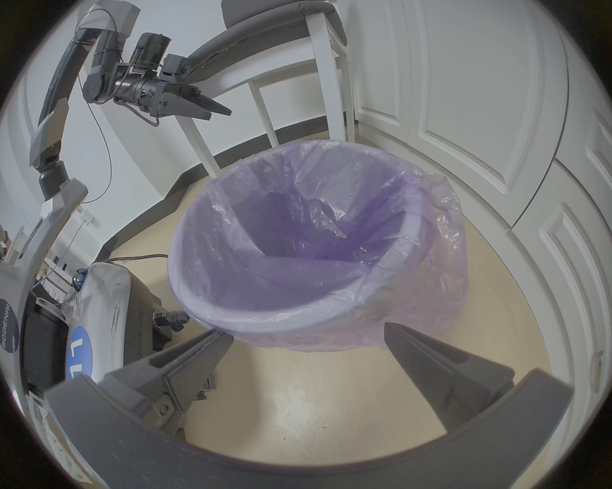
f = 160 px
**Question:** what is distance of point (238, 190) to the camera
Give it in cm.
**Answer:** Estimated at 19.1 cm.

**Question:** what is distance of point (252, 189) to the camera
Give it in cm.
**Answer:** Estimated at 20.0 cm.

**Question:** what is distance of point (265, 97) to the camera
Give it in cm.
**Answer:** Estimated at 67.8 cm.

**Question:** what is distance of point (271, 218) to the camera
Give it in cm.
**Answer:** Estimated at 21.9 cm.

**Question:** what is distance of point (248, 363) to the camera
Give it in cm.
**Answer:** Estimated at 26.4 cm.

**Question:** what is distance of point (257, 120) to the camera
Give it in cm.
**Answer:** Estimated at 76.6 cm.

